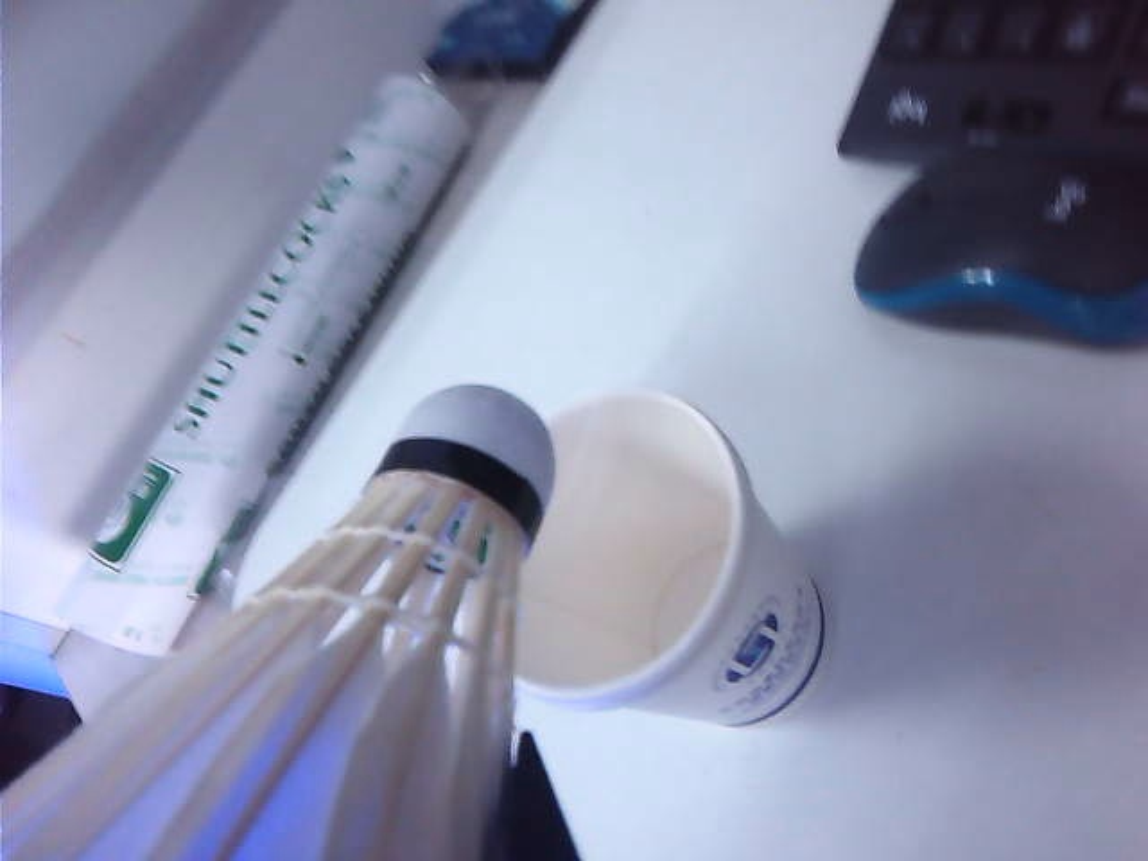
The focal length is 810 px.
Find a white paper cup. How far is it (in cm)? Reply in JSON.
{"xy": [673, 562], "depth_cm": 24.7}
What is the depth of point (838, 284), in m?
0.299
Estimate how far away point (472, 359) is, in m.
0.390
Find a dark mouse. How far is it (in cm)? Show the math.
Pixel: (1005, 253)
Edge pixels: (999, 333), (1010, 162)
Size in the image = sqrt((1010 - 999)^2 + (333 - 162)^2) = 171 px
Real size: about 4.9 cm
Distance = focal length * real size / size in the image = 810 * 4.9 / 171 = 23.2 cm
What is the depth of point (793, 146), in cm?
34.5
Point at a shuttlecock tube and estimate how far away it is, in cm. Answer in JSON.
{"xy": [287, 341], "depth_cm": 50.8}
